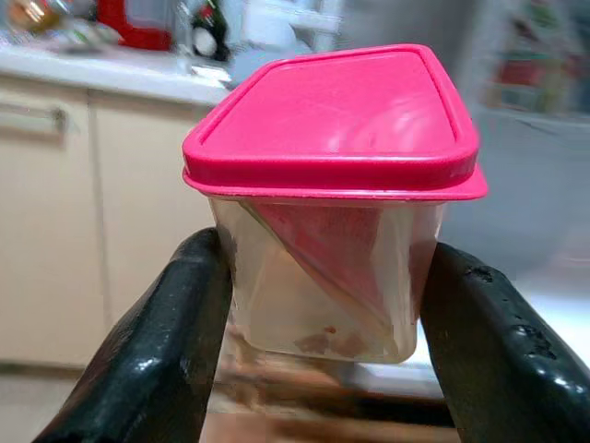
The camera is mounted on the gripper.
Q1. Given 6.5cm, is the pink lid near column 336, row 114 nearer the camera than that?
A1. No.

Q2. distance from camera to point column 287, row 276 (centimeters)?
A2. Maybe 9.8cm.

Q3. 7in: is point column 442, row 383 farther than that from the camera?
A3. No.

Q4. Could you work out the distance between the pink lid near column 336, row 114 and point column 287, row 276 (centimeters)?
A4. About 4.4cm apart.

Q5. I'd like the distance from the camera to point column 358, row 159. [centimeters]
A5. I'd estimate 6.9cm.

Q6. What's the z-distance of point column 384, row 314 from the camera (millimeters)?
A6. 98mm or so.

